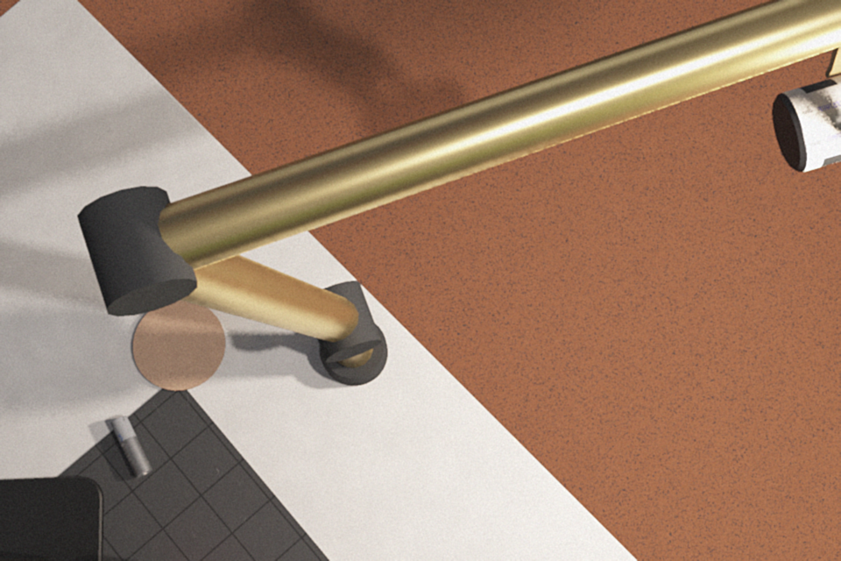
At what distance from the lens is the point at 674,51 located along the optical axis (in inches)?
27.67

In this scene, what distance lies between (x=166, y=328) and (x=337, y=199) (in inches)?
24.48

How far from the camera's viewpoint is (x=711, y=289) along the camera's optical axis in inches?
84.89

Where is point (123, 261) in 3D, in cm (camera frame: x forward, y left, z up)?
(64.8, 16.9, 1.1)

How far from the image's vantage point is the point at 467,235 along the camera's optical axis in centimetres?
218.4

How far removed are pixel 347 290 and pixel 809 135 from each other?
432 millimetres

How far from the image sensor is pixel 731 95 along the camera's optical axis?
224.6 centimetres

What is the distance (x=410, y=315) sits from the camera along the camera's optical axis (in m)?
2.150

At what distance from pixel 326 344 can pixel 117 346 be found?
0.317 m

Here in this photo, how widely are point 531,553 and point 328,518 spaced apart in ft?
0.709

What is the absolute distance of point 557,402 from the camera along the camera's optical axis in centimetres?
211.0

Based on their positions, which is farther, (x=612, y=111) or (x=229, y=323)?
(x=229, y=323)

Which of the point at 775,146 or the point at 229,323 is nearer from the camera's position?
the point at 229,323

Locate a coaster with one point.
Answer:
(179,345)

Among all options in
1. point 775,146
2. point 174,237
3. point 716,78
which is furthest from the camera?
point 775,146

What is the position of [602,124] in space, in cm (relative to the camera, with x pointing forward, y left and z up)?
(70.7, -11.3, 9.7)

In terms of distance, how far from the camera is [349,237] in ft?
7.169

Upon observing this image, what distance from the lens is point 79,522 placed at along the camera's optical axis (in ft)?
3.909
